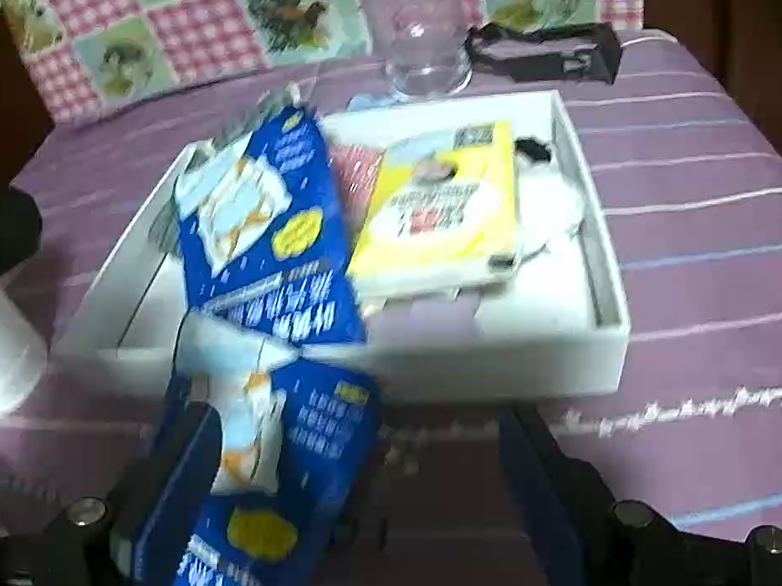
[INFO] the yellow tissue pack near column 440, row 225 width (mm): 63
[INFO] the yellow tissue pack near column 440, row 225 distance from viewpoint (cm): 19.6
